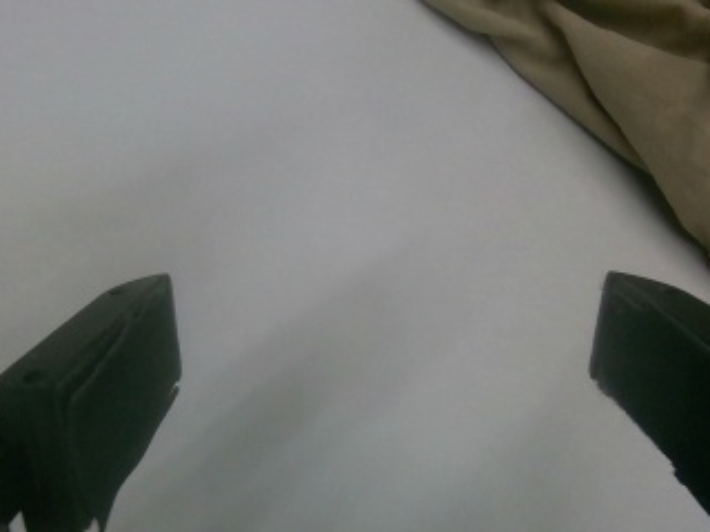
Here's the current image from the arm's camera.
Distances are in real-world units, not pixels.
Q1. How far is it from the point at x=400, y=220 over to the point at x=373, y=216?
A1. 11mm

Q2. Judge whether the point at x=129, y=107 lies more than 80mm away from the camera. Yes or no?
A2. yes

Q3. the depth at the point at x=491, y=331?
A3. 177mm

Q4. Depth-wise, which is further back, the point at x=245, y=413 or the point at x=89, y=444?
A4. the point at x=245, y=413

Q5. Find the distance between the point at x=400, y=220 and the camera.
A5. 195mm

